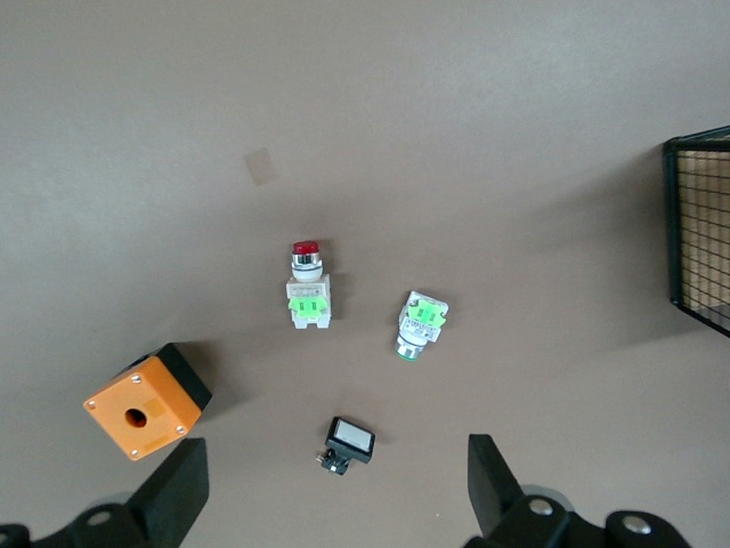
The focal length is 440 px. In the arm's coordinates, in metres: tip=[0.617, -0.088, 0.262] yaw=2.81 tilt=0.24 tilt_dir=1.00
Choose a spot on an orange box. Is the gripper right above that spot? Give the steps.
Orange box: at (155, 400)
Going straight down, the gripper lands at: (373, 253)
Offset right in the picture ≈ -0.202 m
Offset up in the picture ≈ -0.122 m
Picture right, in the arm's axes = (cos(yaw), sin(yaw)) = (cos(2.81), sin(2.81)) = (-0.946, 0.326)
Picture up, in the arm's axes = (-sin(yaw), cos(yaw)) = (-0.326, -0.946)
Move = offset right · picture right + offset up · picture up = -0.202 · (-0.946, 0.326) + (-0.122) · (-0.326, -0.946) = (0.231, 0.050) m
New position = tip + move = (0.617, -0.088) + (0.231, 0.050) = (0.848, -0.038) m
Distance to move = √(0.231² + 0.050²) = 0.236 m
Lined up (within 0.02 m)? 0.236 ≥ 0.02, so no
